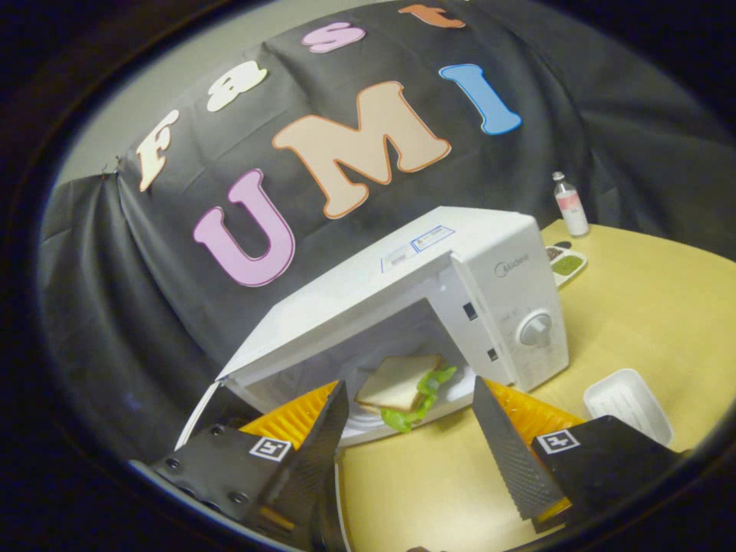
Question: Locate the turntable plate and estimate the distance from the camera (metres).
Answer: (x=361, y=415), 0.332 m

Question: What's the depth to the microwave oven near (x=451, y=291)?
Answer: about 0.213 m

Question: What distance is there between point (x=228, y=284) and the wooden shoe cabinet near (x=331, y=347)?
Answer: wooden shoe cabinet not found

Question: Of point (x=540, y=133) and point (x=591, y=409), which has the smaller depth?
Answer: point (x=591, y=409)

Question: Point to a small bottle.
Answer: (x=571, y=203)

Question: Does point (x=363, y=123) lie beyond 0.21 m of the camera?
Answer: yep

